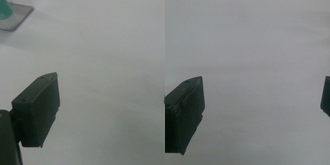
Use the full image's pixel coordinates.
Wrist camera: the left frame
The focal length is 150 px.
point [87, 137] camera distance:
13.0 centimetres.
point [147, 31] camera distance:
18.4 centimetres.
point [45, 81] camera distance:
8.9 centimetres.
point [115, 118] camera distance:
13.4 centimetres.
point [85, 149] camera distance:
12.5 centimetres.
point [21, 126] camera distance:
7.2 centimetres.
